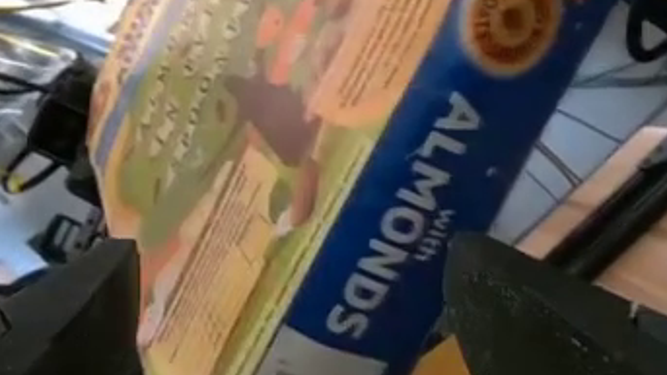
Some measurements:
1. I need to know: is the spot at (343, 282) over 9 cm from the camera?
Yes
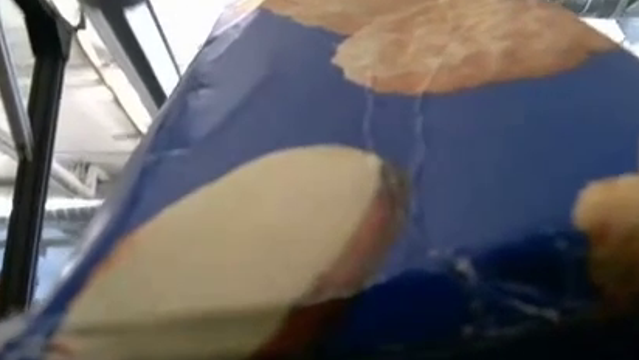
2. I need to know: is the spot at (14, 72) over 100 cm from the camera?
No
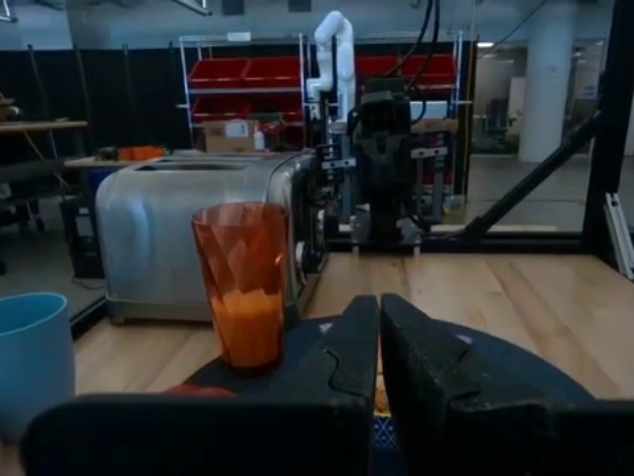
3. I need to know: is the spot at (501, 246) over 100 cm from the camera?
No
